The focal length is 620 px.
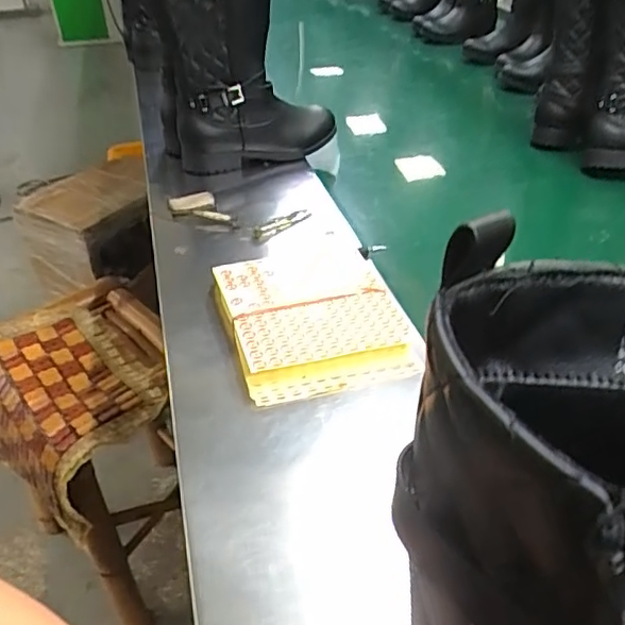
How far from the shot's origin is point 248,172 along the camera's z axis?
3.123 ft

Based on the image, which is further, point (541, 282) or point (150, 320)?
point (150, 320)

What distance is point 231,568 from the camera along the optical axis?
407mm

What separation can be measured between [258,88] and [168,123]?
0.512ft

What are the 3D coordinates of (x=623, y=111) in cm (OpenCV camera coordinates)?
(47.8, -31.0, 95.5)

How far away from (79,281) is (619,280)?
53.57 inches

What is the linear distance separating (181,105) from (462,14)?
48.30 inches

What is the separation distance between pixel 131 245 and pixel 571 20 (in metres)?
1.038

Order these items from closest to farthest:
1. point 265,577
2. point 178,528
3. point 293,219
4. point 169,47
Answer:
1. point 265,577
2. point 293,219
3. point 169,47
4. point 178,528

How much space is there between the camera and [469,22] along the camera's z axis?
1.800 metres

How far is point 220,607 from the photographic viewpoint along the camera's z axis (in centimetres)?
38.4

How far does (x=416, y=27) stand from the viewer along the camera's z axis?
6.021ft

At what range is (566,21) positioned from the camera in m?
1.036

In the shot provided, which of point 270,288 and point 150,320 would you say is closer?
point 270,288

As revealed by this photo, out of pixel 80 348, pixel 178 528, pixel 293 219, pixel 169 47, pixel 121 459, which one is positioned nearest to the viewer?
pixel 293 219

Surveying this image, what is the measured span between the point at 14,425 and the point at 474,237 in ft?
3.023

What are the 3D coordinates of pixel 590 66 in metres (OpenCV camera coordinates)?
(0.458, -0.406, 1.025)

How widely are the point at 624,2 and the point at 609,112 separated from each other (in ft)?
0.510

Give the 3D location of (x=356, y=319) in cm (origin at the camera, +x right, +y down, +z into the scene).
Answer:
(4.2, 0.7, 59.4)

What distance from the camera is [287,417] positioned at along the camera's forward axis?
0.523 meters

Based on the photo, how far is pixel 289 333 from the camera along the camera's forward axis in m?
0.574

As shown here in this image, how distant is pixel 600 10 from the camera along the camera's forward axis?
0.992 m

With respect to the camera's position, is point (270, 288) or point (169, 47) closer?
point (270, 288)
